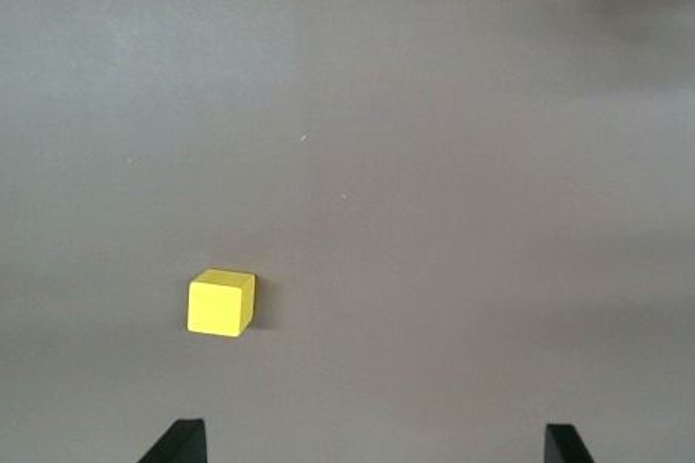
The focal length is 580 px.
(1) width check, the yellow block vs 76 mm: is it wider
Solution: Nope
